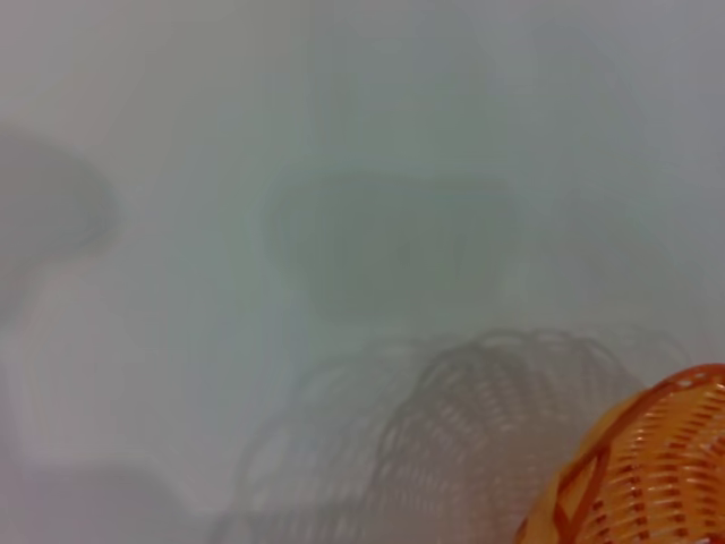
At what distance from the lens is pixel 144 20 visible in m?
0.21

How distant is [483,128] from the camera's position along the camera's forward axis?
28.8 cm

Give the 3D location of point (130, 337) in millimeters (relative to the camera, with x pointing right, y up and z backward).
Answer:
(-60, -17, -186)

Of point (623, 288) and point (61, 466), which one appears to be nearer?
point (61, 466)

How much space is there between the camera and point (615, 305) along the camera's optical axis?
31.4 cm

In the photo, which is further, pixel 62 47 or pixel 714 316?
pixel 714 316

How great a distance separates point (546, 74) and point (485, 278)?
0.378ft

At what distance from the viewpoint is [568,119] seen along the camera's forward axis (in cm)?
32.4

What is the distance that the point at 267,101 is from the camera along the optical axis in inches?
9.00

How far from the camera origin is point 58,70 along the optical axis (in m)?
0.19

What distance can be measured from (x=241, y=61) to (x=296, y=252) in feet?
0.21

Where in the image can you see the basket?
(646, 477)

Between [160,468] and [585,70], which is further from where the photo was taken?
[585,70]

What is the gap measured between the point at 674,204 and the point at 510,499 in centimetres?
19.7

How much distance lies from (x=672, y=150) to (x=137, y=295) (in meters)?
0.30

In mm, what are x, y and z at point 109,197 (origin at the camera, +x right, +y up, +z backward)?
(-68, 21, -191)

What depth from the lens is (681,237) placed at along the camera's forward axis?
0.36m

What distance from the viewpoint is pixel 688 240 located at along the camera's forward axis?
1.191ft
